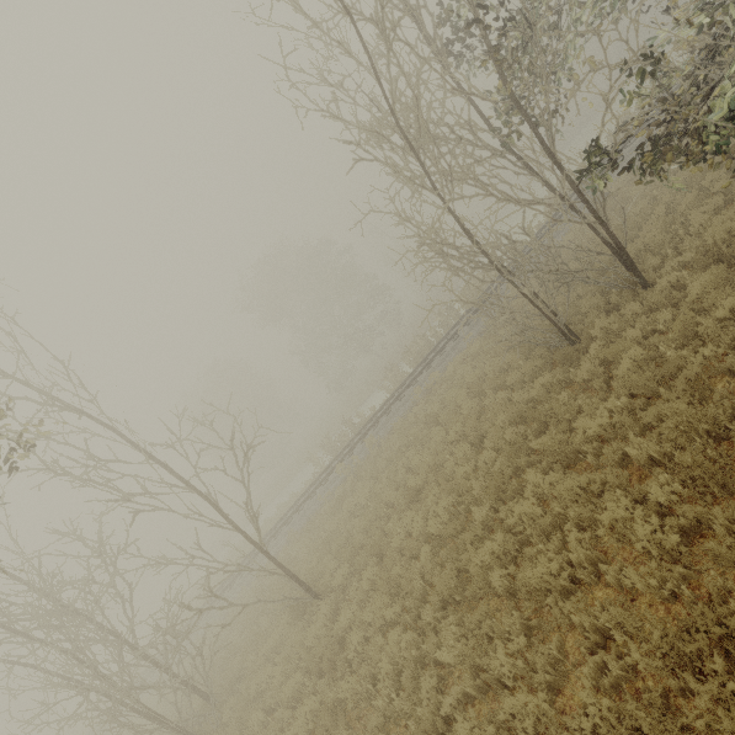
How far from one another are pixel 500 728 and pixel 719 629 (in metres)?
2.89

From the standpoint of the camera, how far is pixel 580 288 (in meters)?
12.2

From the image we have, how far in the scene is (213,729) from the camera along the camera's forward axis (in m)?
11.1

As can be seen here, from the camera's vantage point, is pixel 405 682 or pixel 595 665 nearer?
pixel 595 665

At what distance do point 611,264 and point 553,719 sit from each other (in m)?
10.9

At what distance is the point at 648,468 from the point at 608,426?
34.2 inches

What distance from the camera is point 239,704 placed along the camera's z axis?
1017 cm

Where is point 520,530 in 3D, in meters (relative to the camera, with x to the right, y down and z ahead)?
(2.60, 2.77, 6.66)

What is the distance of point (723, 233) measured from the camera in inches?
291

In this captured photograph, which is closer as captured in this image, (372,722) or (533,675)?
(533,675)

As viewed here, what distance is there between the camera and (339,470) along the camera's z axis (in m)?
18.6

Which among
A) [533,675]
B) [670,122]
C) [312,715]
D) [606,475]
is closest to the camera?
[533,675]

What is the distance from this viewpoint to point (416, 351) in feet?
83.0

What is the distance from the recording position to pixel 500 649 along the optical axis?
4.93m

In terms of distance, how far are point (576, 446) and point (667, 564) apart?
2.72 m

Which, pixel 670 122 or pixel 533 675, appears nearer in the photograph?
pixel 533 675

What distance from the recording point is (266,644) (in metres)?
11.5

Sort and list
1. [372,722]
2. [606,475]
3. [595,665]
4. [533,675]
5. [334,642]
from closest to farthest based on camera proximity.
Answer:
[595,665] → [533,675] → [606,475] → [372,722] → [334,642]

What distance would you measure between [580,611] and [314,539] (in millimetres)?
13045

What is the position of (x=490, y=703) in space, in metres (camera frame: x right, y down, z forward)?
(1.65, 4.51, 5.23)

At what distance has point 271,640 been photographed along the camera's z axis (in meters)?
11.6

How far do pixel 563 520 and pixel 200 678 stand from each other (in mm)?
16940
